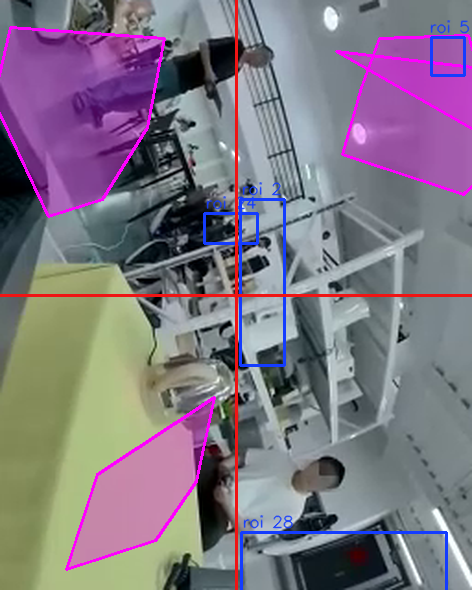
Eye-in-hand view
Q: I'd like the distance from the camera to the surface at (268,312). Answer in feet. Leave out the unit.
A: 5.1
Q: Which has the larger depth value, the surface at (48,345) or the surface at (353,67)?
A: surface at (353,67)
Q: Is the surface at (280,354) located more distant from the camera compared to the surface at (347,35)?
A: no
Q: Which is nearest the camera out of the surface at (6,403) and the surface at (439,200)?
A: surface at (6,403)
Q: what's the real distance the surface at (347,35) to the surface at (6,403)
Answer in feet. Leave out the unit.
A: 22.6
